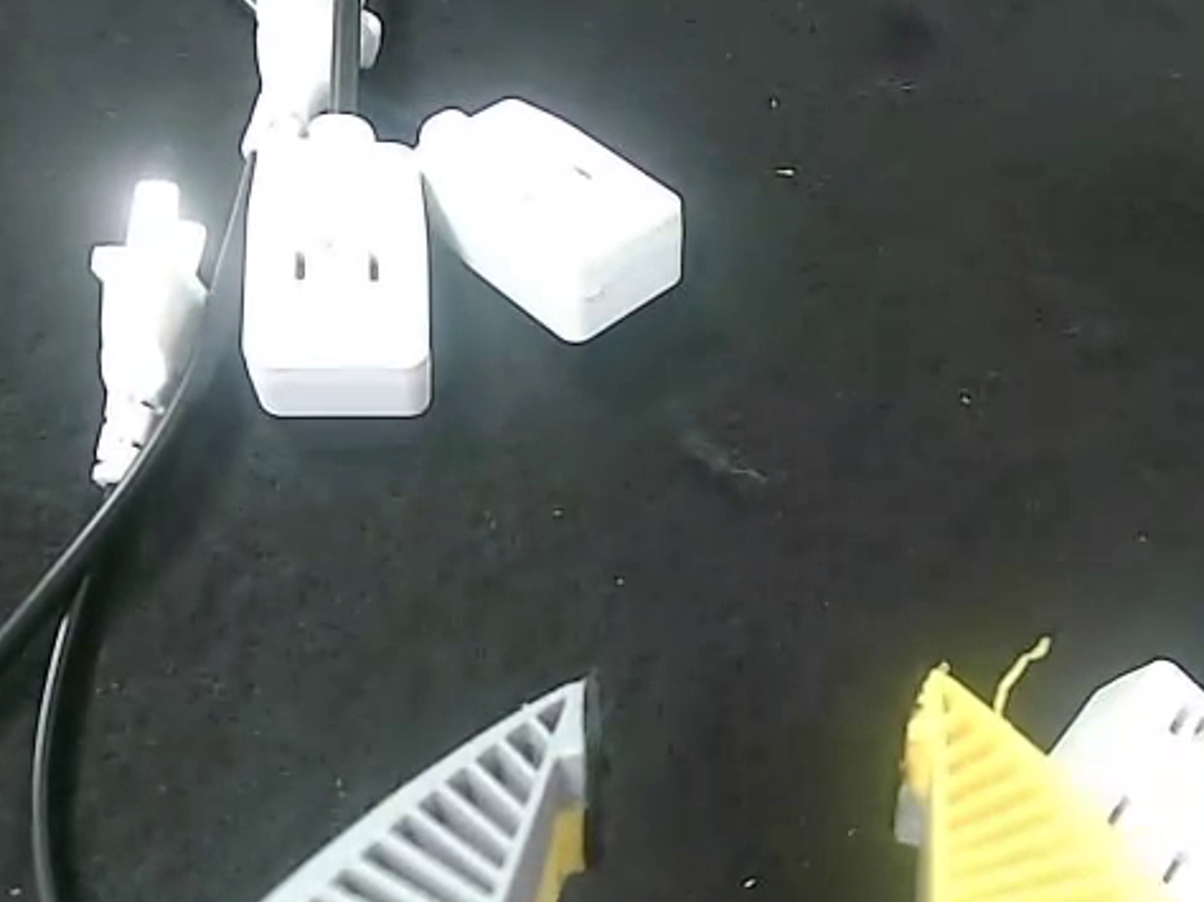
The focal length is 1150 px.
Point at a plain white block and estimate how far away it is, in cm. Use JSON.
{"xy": [557, 219], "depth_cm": 21.6}
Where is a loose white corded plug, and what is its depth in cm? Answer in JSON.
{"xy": [146, 257], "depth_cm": 20.3}
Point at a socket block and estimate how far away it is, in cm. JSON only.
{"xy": [1167, 766], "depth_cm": 18.7}
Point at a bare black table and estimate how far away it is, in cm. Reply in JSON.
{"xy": [951, 334], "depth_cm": 25.2}
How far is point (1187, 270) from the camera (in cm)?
27.4
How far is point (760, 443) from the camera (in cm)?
23.0
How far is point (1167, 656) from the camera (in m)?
0.22
